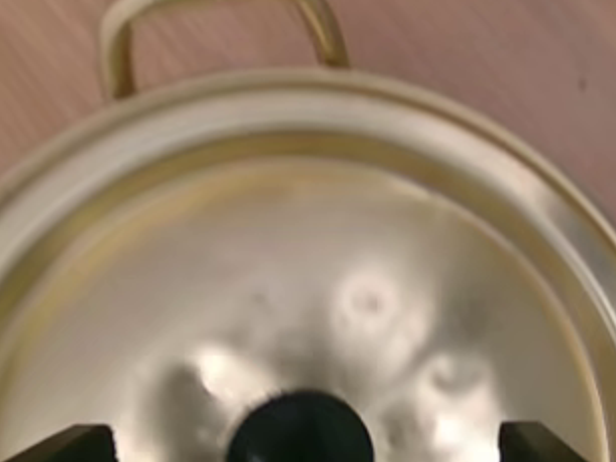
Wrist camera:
Question: How far does the camera sit from the surface at column 237, row 292? Don't use digits.
Answer: Seven inches.

Question: The surface at column 326, row 151 or the surface at column 472, row 61, farther from camera?
Answer: The surface at column 472, row 61.

Question: Give the depth of the surface at column 530, row 266 relative to the camera. Don't use digits.
Answer: Seven inches.

Question: How far is the surface at column 79, row 250 from where the picture was taken? Don't use digits.
Answer: Seven inches.

Question: How far away from the viewer does the surface at column 257, row 121 sit? Don't use digits.
Answer: Seven inches.

Question: Estimate how far the surface at column 416, row 103 lies from the surface at column 530, row 266 in the physical scene. Don't use digits.
Answer: Two inches.

